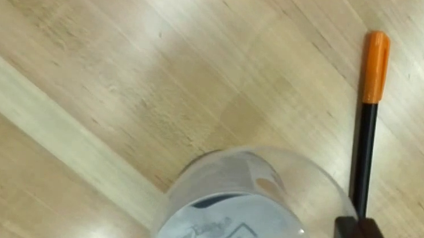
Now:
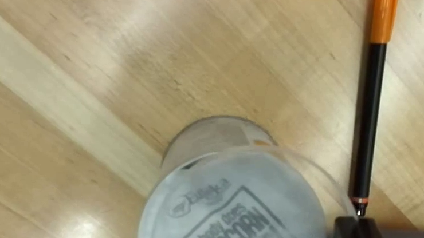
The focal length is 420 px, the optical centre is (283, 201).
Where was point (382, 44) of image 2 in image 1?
[374, 104]
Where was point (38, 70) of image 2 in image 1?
[69, 131]
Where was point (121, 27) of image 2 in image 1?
[141, 94]
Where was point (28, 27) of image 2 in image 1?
[61, 95]
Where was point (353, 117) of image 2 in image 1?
[348, 166]
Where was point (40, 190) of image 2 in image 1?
[68, 233]
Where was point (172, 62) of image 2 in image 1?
[185, 122]
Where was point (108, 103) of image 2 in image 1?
[129, 158]
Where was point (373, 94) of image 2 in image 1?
[366, 148]
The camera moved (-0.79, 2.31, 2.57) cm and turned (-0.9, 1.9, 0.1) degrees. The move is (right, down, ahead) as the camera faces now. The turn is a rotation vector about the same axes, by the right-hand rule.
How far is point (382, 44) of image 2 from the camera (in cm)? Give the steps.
Same point in image 1: (374, 104)
Lens distortion: small
With the camera's turn undone = (374, 104) rotated by (0.9, -1.9, -0.1) degrees = (360, 98)
Parallax in y = 98 - 44 = 54 px
Pixels from centre = 98 - 201 = -103 px
Depth = (focal length * move down - pixels from centre * move ahead) / parallax = (420 * 2.31 - (-103) * 2.57) / 54 = (970.2 - (-264.71)) / 54 = 1234.91 / 54 = 22.9 cm
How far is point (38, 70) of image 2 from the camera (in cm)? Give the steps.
Same point in image 1: (69, 131)
Lens distortion: small
With the camera's turn undone = (69, 131) rotated by (0.9, -1.9, -0.1) degrees = (50, 123)
Parallax in y = 123 - 70 = 53 px
Pixels from centre = 123 - 201 = -78 px
Depth = (focal length * move down - pixels from centre * move ahead) / parallax = (420 * 2.31 - (-78) * 2.57) / 53 = (970.2 - (-200.46)) / 53 = 1170.66 / 53 = 22.1 cm
